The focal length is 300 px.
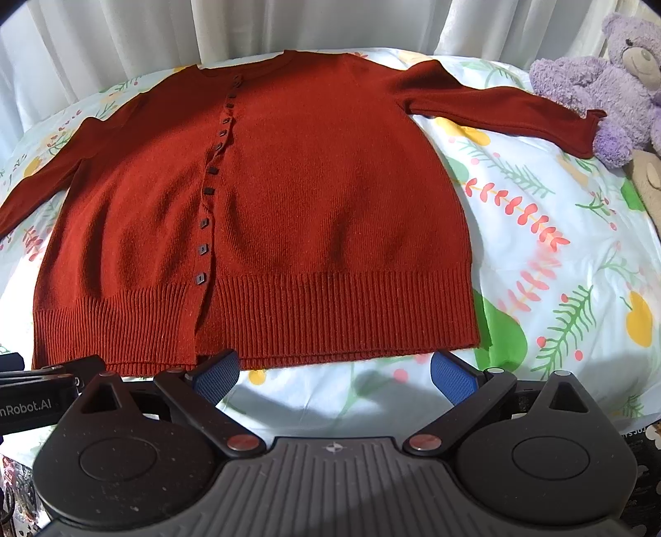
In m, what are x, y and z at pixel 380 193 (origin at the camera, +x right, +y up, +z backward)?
(0.043, 0.081, -0.278)

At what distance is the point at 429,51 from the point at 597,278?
56.0cm

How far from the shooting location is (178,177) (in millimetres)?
289

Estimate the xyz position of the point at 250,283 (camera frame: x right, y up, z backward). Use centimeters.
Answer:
(-6.6, -0.4, -23.4)

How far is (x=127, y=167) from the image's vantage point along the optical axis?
30.7cm

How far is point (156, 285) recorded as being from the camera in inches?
9.17

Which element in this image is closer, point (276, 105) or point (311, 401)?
point (311, 401)

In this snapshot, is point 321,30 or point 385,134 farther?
point 321,30

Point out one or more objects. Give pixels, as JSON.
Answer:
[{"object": "fluffy purple teddy bear", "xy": [612, 86]}]

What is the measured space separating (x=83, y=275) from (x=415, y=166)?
35.8cm

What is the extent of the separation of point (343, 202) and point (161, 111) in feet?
1.122

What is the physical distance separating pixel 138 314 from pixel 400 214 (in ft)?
0.812

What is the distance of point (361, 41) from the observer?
0.487 metres

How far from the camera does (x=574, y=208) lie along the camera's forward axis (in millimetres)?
267

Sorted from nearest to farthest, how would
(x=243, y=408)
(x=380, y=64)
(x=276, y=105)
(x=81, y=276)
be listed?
(x=243, y=408)
(x=81, y=276)
(x=276, y=105)
(x=380, y=64)

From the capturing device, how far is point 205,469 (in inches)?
1.82

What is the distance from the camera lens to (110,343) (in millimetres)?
209

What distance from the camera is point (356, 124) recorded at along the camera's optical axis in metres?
0.328
